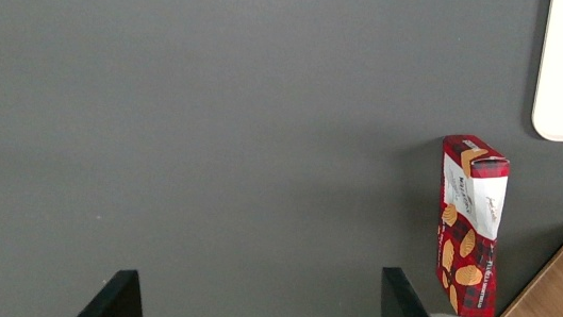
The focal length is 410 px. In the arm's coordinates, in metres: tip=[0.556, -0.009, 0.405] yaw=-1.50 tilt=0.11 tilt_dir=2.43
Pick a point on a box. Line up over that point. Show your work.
Box: pixel (469, 243)
Where the gripper would land: (301, 105)
Offset right in the image ≈ 0.208 m
Offset up in the image ≈ -0.157 m
Image right, in the arm's axes = (cos(yaw), sin(yaw)) = (cos(-1.50), sin(-1.50)) = (0.071, -0.997)
Image up, in the arm's axes = (-sin(yaw), cos(yaw)) = (0.997, 0.071)
Move = offset right × image right + offset up × image up = 0.208 × (0.071, -0.997) + (-0.157) × (0.997, 0.071) = (-0.142, -0.219) m
Goal = tip + move = (0.556, -0.009) + (-0.142, -0.219) = (0.414, -0.228) m
Distance to move = √((-0.142)² + (-0.219)²) = 0.261 m
Lined up to begin with (within 0.02 m)? 0.261 ≥ 0.02, so no
